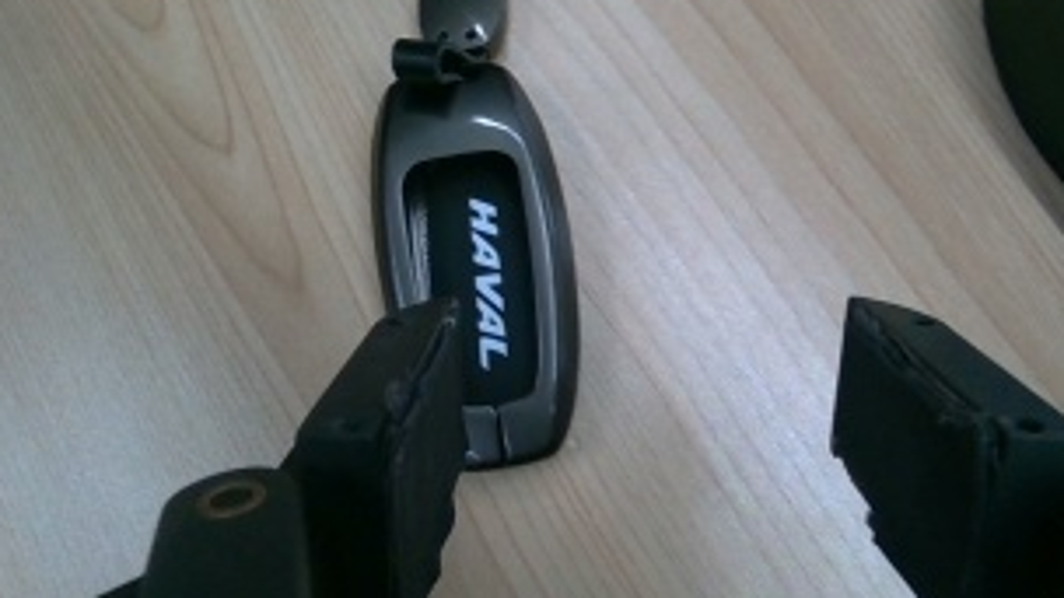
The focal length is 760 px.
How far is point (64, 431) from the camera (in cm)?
16.9
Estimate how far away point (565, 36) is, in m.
0.188
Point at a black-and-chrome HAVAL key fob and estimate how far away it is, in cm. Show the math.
Pixel: (467, 194)
Edges: (377, 202), (553, 177)
Span in pixels = √((553 - 377)² + (202 - 177)²) = 178 px
True span ≈ 3.8 cm
Depth = focal length × true span / span in pixels = 760 × 3.8 / 178 = 16.2 cm
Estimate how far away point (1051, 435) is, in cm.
6.7
